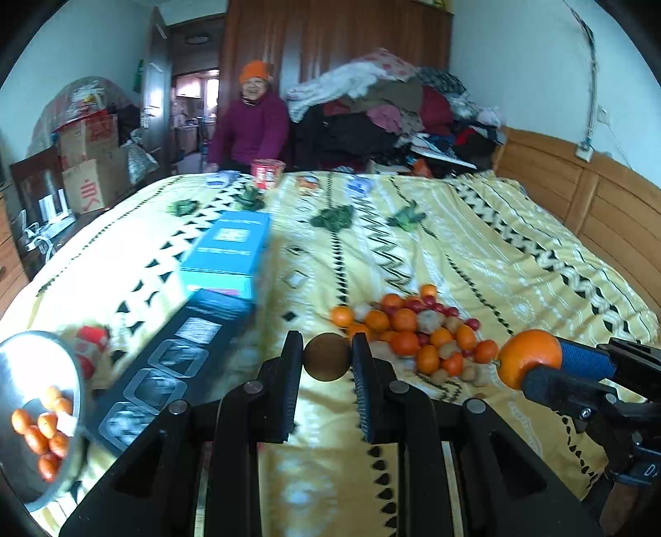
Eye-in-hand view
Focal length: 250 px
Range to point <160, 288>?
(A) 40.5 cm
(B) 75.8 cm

(A)

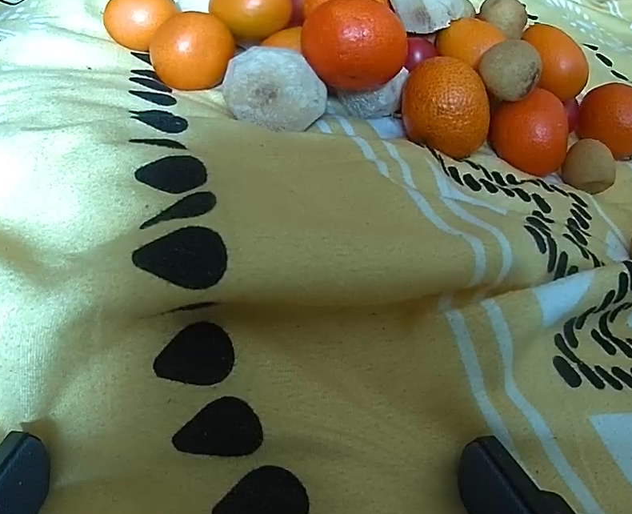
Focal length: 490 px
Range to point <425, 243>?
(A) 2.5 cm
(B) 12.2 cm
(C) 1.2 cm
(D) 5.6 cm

(B)

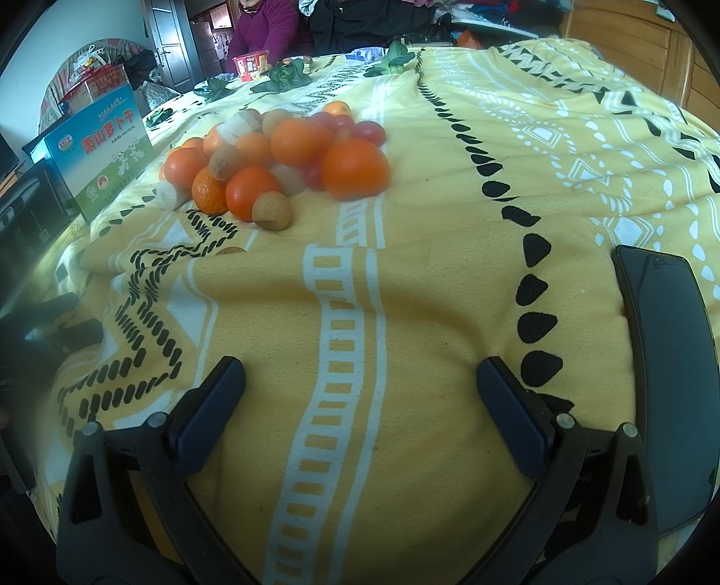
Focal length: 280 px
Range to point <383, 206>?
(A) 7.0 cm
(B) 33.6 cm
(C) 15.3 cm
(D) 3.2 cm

(C)

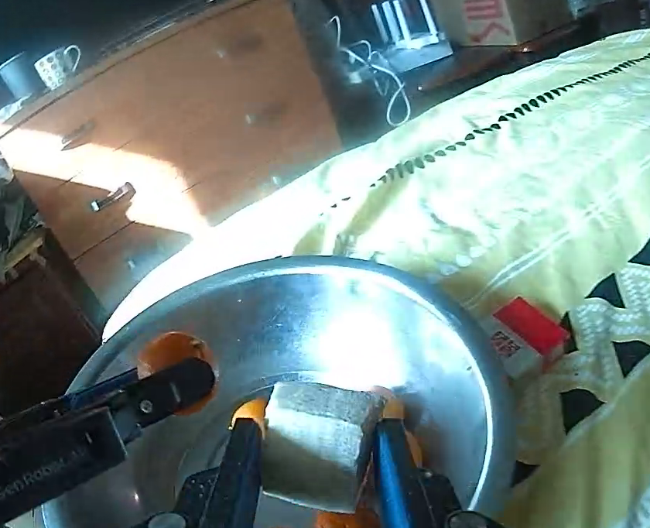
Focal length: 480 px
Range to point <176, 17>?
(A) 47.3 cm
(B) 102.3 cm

(B)

